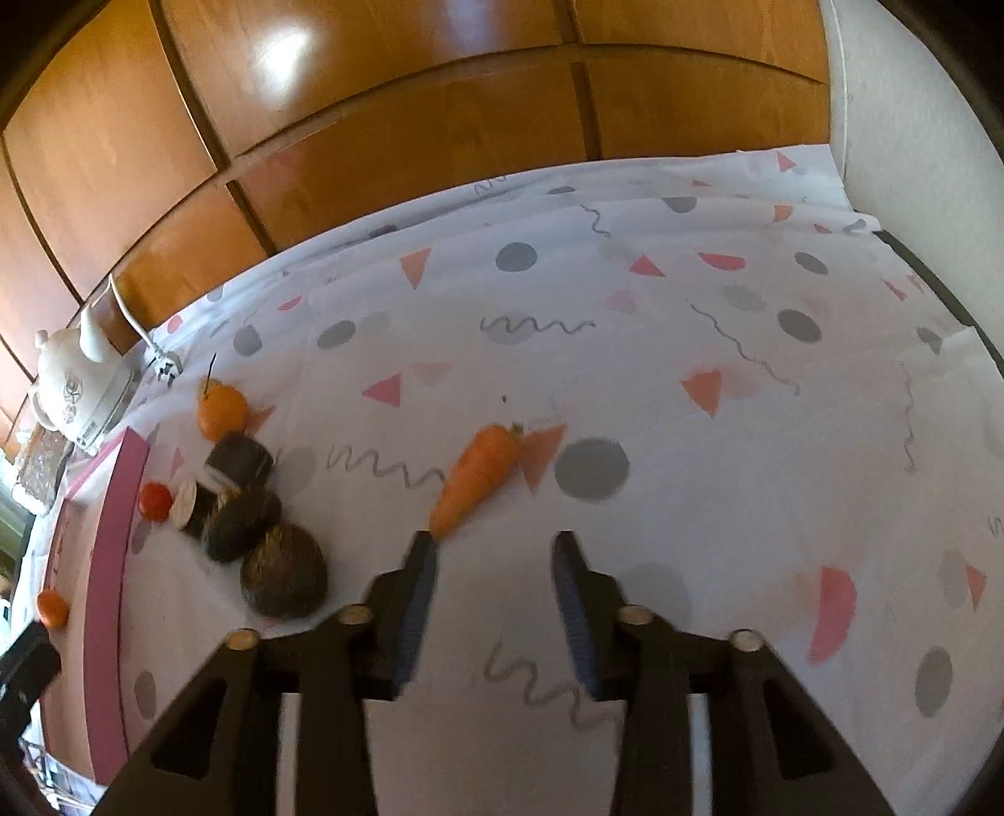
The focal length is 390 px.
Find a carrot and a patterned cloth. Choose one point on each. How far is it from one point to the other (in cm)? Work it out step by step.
Carrot: at (482, 469), depth ≈ 14.8 cm
Patterned cloth: at (761, 423), depth ≈ 14.2 cm
Offset in the image plane ≈ 12.5 cm
Depth offset = 14.8 − 14.2 = 0.6 cm
Distance = √(offset in the image plane² + depth offset²) = √(12.5² + 0.6²) = 12.5 cm
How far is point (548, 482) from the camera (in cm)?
15.2
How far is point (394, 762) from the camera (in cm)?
9.5
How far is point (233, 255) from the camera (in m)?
0.356
